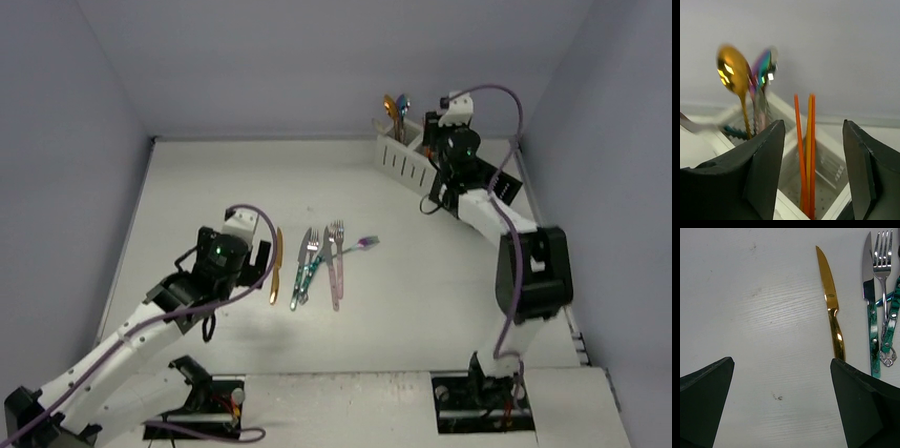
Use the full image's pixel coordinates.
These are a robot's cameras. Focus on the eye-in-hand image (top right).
Left/right offset of the gold spoon at pixel (x=732, y=73) with respect to the end effector?
Answer:
4.1 inches left
whats the distance to the iridescent spoon at pixel (x=763, y=68) from the gripper fingers
Answer:
about 6.6 inches
Robot, how far are your fingertips from the white container at pixel (x=831, y=183)?
Answer:
about 7.7 inches
Range to the gold spoon at pixel (x=732, y=73)?
Answer:
about 10.9 inches
